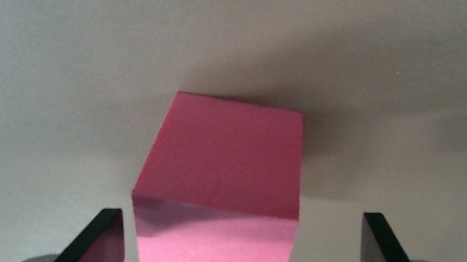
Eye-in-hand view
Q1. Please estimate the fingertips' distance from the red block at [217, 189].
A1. Around 1.2 inches.

